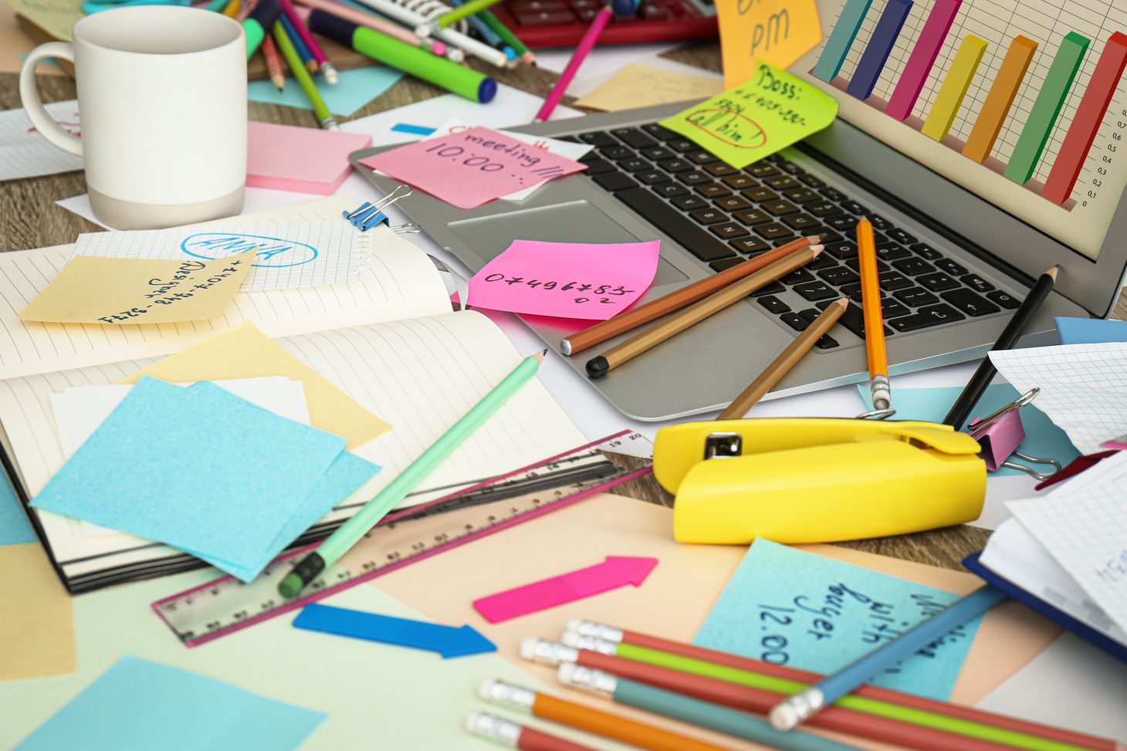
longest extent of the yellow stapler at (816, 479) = 11.2 cm
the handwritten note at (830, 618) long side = 8.3 cm
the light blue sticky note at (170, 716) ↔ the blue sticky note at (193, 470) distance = 9.7 cm
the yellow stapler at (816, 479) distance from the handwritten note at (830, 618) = 4.7 cm
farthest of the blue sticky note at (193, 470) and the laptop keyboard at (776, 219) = the laptop keyboard
